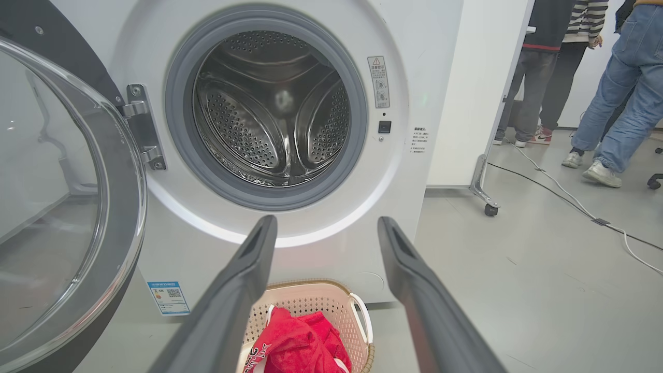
Measure how far point (x=115, y=255) and the basket near (x=311, y=300) are from each other.

37 centimeters

How far is point (x=260, y=73) from point (x=544, y=316)?

99 centimeters

Tell me the distance between the camera and the basket near (x=311, y=300).

55 centimeters

